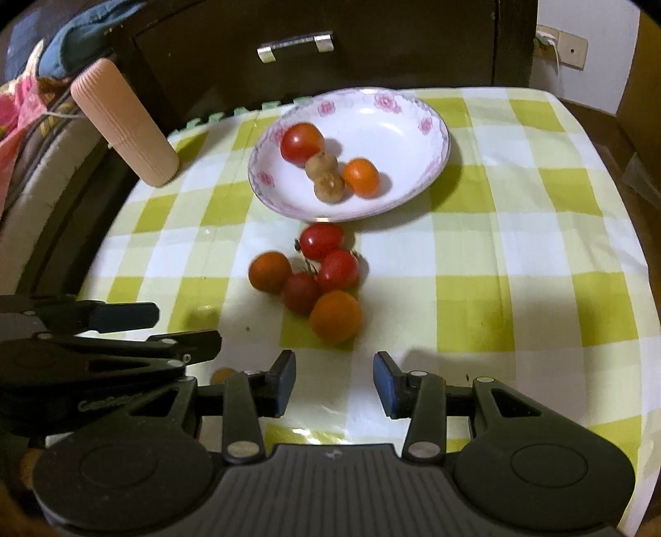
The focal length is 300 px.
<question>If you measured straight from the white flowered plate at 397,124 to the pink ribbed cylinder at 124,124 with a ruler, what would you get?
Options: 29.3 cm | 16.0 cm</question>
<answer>29.3 cm</answer>
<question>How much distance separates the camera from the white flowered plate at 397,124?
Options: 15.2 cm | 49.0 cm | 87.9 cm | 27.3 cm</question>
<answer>27.3 cm</answer>
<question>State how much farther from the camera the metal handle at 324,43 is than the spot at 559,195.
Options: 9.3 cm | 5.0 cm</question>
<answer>5.0 cm</answer>
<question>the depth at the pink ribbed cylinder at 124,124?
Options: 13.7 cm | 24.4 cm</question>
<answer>24.4 cm</answer>
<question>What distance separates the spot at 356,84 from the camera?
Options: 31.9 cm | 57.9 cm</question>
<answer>31.9 cm</answer>
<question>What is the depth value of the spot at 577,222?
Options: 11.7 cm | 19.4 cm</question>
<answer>19.4 cm</answer>
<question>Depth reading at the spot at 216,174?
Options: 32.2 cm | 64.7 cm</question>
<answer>32.2 cm</answer>
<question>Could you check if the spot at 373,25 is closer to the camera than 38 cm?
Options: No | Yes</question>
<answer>Yes</answer>
